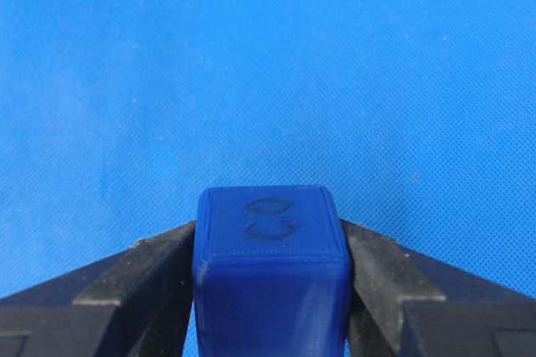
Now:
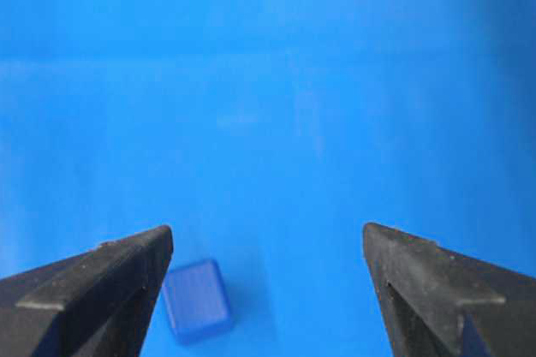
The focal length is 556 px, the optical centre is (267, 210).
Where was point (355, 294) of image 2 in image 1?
out of view
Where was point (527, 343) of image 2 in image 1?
on the gripper
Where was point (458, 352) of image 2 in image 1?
on the gripper
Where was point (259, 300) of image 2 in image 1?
hidden
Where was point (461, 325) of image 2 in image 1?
on the gripper
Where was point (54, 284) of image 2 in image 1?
on the gripper
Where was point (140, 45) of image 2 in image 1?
out of view
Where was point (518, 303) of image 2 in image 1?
on the gripper
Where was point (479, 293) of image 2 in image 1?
on the gripper
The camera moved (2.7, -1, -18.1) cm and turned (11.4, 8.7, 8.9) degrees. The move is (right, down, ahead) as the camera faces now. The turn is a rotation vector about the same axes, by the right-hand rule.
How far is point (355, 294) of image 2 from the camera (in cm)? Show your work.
Same point in image 1: out of view, so can't triangulate
Depth ~ 40.7 cm
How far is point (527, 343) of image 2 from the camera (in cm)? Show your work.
Same point in image 1: it moves with the camera, so can't triangulate
Depth ~ 7.8 cm
